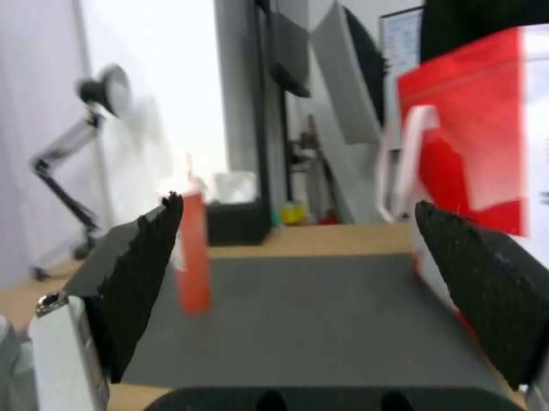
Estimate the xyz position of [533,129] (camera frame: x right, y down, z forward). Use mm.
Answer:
(257, -56, 274)

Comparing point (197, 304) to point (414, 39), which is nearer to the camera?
point (197, 304)

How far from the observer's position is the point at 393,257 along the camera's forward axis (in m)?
0.645

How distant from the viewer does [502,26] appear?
0.850m

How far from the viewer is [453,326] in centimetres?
41.3

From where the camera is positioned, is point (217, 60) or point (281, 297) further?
point (217, 60)

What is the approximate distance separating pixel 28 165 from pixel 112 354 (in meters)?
1.451

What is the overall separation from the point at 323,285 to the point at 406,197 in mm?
246

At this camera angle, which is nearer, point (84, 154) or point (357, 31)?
point (84, 154)

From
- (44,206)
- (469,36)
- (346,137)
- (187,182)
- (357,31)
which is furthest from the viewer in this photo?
(346,137)

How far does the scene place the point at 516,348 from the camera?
0.246ft

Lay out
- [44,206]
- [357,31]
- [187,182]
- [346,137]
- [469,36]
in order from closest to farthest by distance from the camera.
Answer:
[187,182], [469,36], [44,206], [357,31], [346,137]

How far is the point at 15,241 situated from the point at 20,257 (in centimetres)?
5.3

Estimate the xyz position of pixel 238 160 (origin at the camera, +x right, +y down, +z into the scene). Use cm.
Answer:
(-14.4, -12.9, 107.1)

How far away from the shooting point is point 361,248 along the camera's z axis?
0.716 m

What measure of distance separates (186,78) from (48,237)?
31.59 inches

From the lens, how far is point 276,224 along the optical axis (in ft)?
3.992

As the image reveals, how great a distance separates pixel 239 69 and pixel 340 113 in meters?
1.211

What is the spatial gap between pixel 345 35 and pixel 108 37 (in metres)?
1.202

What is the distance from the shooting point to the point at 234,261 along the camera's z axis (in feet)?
2.409

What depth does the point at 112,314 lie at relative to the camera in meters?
0.074

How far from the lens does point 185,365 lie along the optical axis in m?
0.403

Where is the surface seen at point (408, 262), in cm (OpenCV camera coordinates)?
(29.4, 9.6, 61.3)
